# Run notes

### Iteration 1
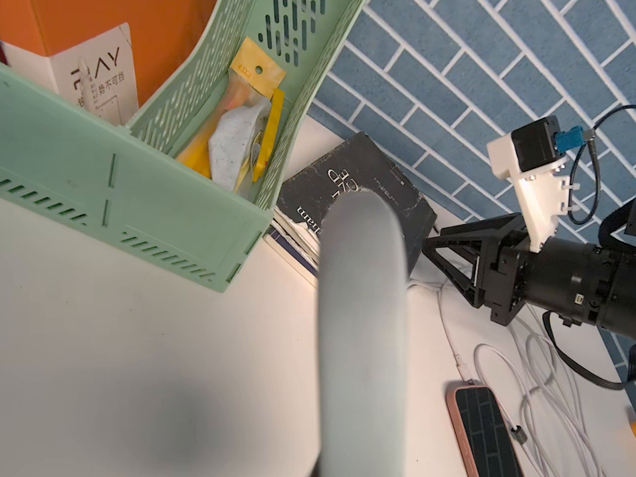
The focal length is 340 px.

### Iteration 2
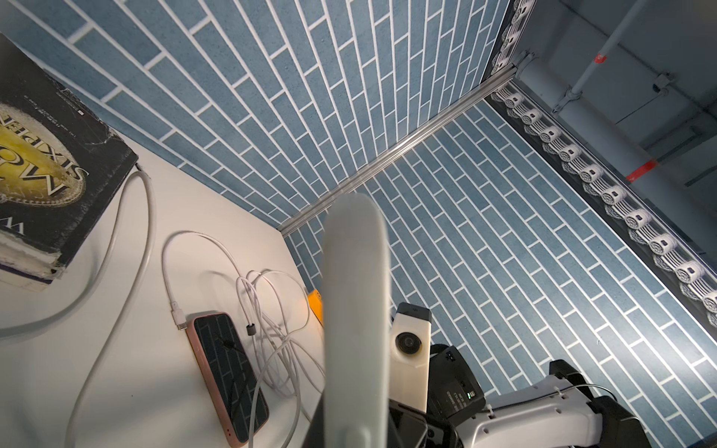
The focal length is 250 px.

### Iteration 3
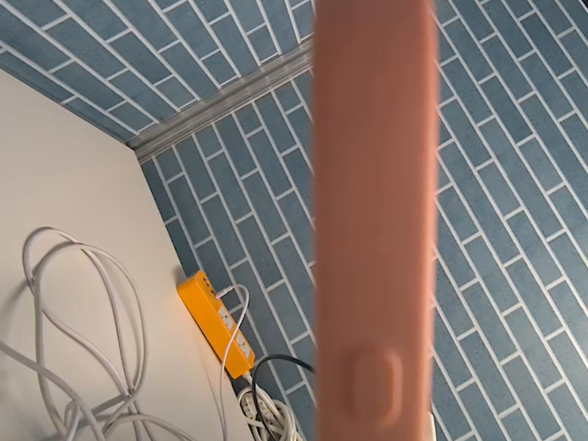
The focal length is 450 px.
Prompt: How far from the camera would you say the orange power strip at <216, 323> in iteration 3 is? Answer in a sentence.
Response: The orange power strip at <216, 323> in iteration 3 is at a depth of 68.7 cm.

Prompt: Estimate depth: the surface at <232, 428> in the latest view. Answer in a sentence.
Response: The surface at <232, 428> in the latest view has a depth from the camera of 63.1 cm.

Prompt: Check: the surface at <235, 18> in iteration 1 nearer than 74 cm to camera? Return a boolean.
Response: True

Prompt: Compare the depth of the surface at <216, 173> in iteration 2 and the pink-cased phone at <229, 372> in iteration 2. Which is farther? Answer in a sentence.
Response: Seen from the camera, of the surface at <216, 173> in iteration 2 and the pink-cased phone at <229, 372> in iteration 2 the further one is the surface at <216, 173> in iteration 2.

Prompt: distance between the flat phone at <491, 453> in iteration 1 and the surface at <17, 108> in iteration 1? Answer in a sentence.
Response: The straight-line distance between the flat phone at <491, 453> in iteration 1 and the surface at <17, 108> in iteration 1 is 41.1 cm.

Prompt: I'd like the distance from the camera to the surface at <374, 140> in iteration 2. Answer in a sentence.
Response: The surface at <374, 140> in iteration 2 has a depth from the camera of 76.7 cm.

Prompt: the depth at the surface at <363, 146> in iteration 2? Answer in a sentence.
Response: Looking through the camera, the surface at <363, 146> in iteration 2 is about 76.5 cm away.

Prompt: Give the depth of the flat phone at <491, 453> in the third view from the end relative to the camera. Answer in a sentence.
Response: The flat phone at <491, 453> in the third view from the end has a depth from the camera of 29.5 cm.

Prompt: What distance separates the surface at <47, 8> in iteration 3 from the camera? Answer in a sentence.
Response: From where the picture was taken, the surface at <47, 8> in iteration 3 is about 51.8 cm away.

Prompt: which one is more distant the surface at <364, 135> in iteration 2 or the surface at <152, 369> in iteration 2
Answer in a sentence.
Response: Of the surface at <364, 135> in iteration 2 and the surface at <152, 369> in iteration 2, the one farther from the camera is the surface at <364, 135> in iteration 2.

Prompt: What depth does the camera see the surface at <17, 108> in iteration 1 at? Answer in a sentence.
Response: By my estimate, the surface at <17, 108> in iteration 1 is 17.8 cm from the camera.

